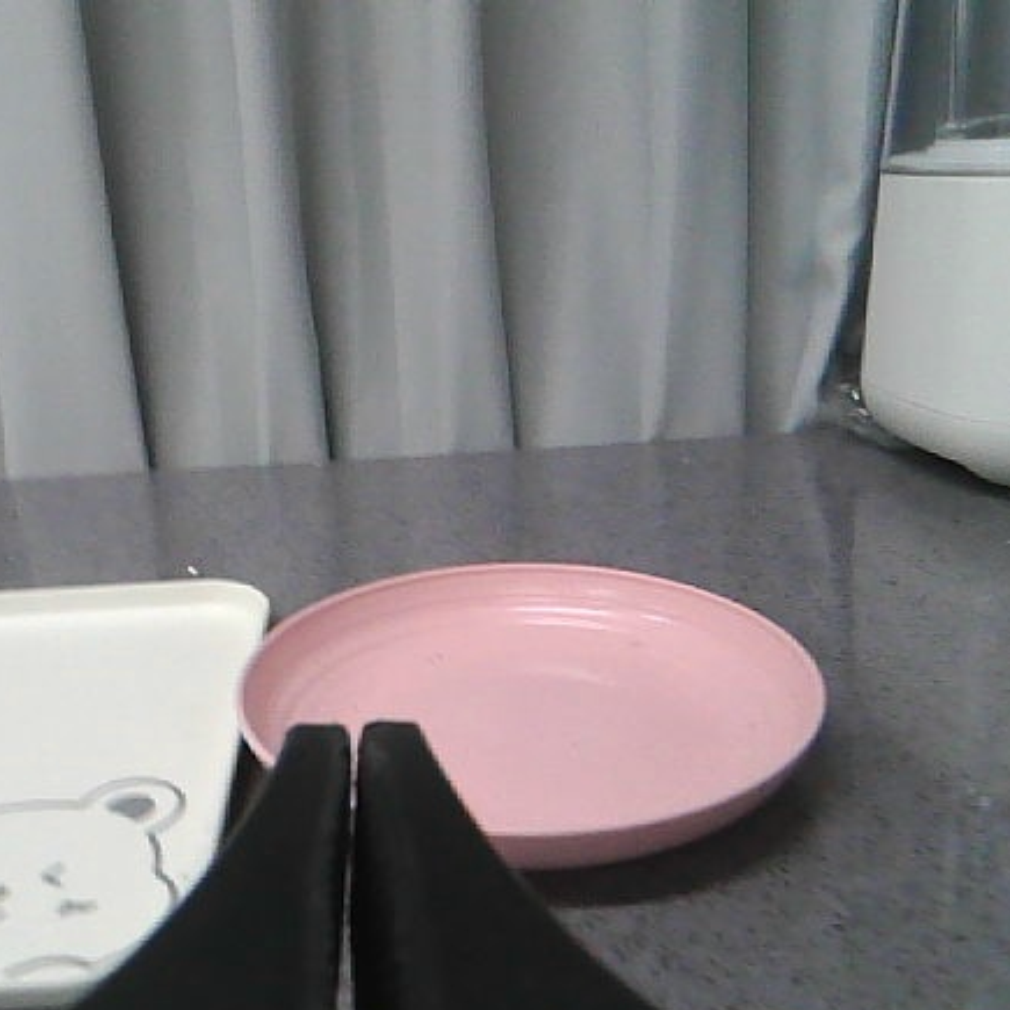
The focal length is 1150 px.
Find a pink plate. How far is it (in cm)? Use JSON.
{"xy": [607, 713], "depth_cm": 41.1}
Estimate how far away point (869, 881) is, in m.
0.323
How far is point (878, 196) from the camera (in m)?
0.706
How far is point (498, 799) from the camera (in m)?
0.365
